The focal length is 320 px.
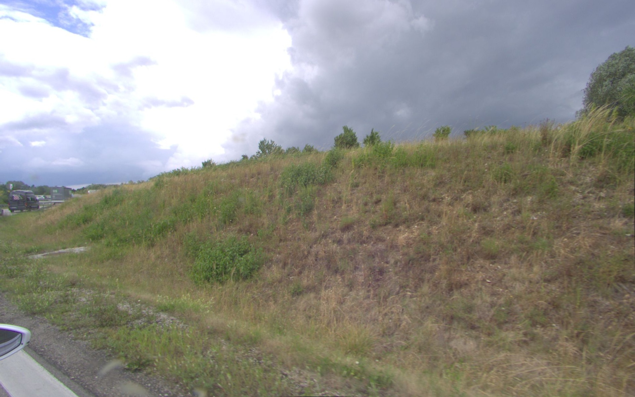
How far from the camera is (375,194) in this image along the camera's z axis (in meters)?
7.90

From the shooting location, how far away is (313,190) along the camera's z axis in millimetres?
8940

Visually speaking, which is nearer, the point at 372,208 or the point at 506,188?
the point at 506,188

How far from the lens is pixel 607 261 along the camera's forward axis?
4.44 m

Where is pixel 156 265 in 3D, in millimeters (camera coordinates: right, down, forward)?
(-4392, 1595, 8829)

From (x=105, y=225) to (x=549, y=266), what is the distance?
47.2 feet

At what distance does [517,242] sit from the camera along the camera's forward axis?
5280mm

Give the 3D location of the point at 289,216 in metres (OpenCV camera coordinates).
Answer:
(-0.75, 0.31, 8.57)

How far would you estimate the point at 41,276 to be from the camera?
7.00 m

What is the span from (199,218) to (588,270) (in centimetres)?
966

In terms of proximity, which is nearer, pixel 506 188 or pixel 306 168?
pixel 506 188

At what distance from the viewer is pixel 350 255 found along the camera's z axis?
641 cm

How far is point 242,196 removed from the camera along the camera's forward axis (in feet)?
33.7

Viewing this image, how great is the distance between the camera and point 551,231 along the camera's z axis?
5.17m

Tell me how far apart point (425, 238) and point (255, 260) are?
3.70 meters

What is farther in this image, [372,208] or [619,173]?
[372,208]

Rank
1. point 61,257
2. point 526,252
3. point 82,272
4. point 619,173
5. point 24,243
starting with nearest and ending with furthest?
point 526,252 < point 619,173 < point 82,272 < point 61,257 < point 24,243

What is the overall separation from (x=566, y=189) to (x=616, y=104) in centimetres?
210

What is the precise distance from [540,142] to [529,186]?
1.68m

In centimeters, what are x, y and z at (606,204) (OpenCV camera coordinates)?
(473, 0, 532)

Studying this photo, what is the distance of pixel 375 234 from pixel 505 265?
2.36 m

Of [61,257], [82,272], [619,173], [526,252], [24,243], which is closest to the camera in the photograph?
[526,252]

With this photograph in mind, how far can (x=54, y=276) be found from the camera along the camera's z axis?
6707 mm
